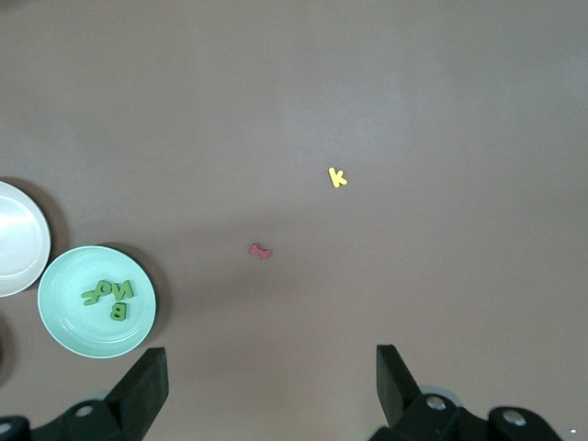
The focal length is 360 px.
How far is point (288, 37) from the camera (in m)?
0.562
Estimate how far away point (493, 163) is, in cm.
59.4
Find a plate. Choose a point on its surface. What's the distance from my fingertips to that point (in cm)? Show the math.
Where the fingertips would meet: pixel (272, 351), depth ≈ 16.4 cm
Plate: pixel (65, 334), depth ≈ 61.1 cm
Ahead = object depth - fingertip depth = 61.1 - 16.4 = 44.7 cm
Right of the fingertips ≈ -38.8 cm
Down from the fingertips ≈ 13.6 cm
Distance = √(ahead² + right² + down²) = √(44.7² + (-38.8)² + 13.6²) = 60.7 cm
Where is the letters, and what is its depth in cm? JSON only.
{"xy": [117, 288], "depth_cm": 60.8}
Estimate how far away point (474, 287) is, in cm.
62.6
